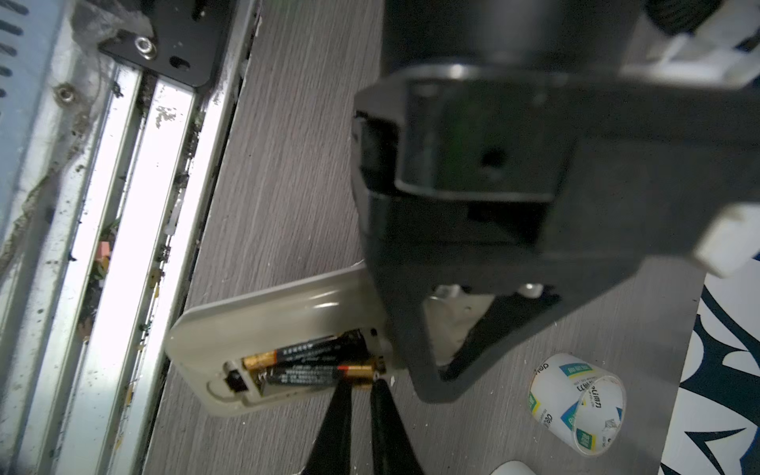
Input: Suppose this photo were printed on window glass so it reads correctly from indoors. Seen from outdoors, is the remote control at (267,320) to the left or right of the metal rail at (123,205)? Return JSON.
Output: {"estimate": "left"}
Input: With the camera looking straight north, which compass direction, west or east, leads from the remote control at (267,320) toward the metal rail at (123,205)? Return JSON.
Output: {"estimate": "west"}
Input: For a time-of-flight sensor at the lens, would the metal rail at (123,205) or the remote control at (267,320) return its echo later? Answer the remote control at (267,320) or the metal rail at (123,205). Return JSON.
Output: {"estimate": "the metal rail"}
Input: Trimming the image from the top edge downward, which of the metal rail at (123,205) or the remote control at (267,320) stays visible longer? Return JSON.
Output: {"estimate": "the remote control"}
